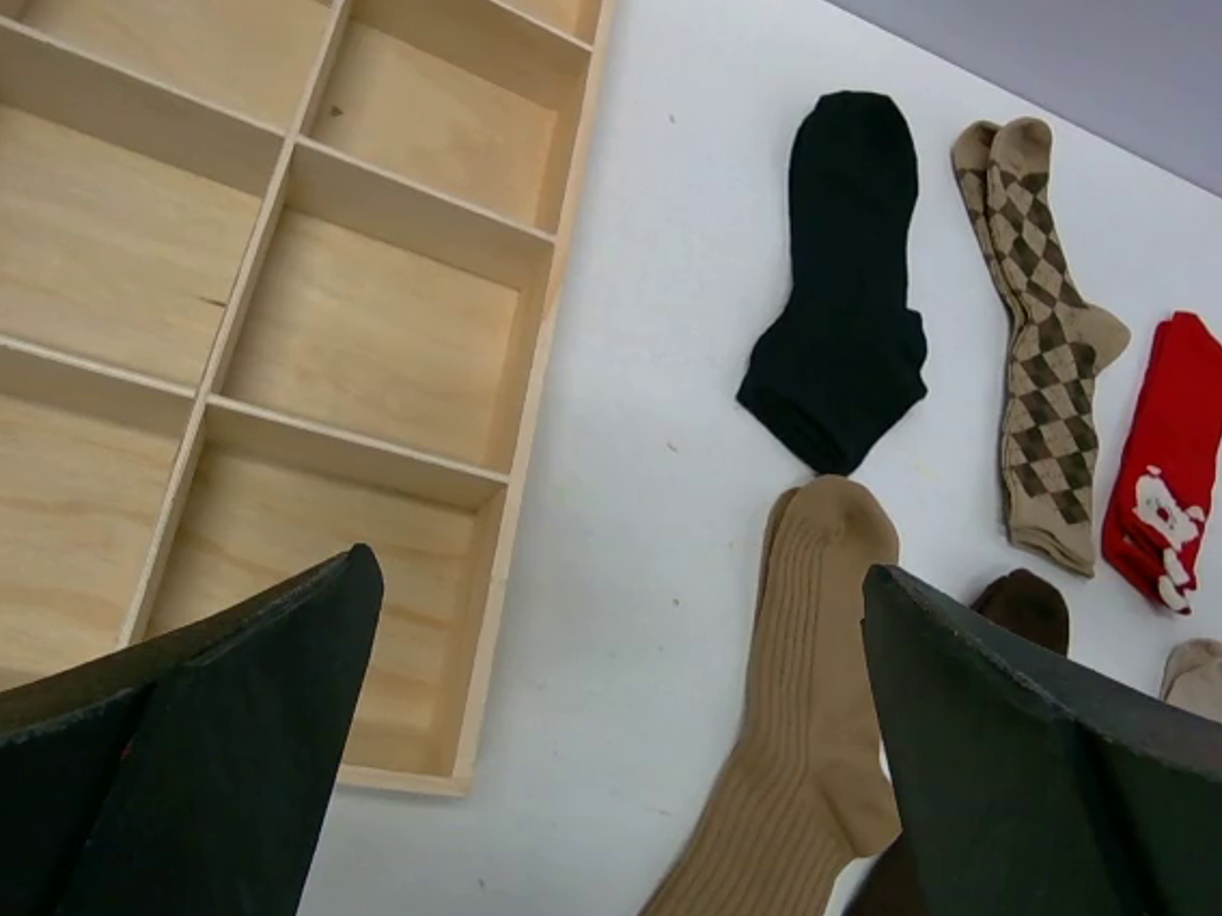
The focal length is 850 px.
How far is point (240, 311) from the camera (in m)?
0.306
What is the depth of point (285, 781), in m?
0.113
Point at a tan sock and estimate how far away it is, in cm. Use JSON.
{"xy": [800, 805], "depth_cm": 38.4}
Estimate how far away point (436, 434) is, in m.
0.355
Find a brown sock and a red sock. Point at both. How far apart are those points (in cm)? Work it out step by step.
Brown sock: at (1065, 341), depth: about 55.6 cm
Red sock: at (1160, 503), depth: about 56.4 cm
Gap in the image plane: about 12.7 cm
Depth gap = 56.4 - 55.6 = 0.8 cm
Total distance = sqrt(gap in the image plane^2 + depth gap^2) = sqrt(12.7^2 + 0.8^2) = 12.7 cm
